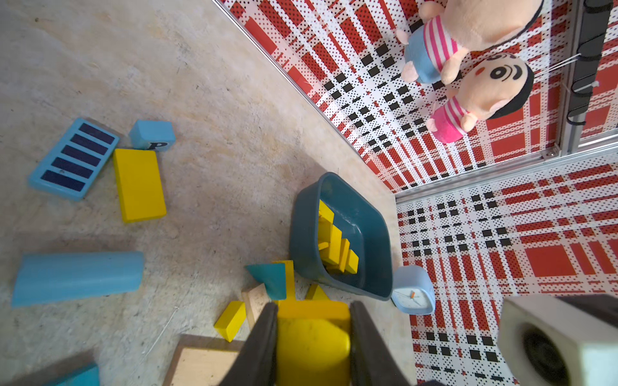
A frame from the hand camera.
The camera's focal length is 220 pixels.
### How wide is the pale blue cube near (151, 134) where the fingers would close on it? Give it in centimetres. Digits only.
2.6

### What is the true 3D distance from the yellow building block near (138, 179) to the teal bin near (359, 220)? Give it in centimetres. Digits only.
39.7

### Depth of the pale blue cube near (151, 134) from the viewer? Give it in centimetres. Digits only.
20.0

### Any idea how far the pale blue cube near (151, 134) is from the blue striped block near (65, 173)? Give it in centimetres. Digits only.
6.4

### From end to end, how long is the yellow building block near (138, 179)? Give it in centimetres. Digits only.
6.2

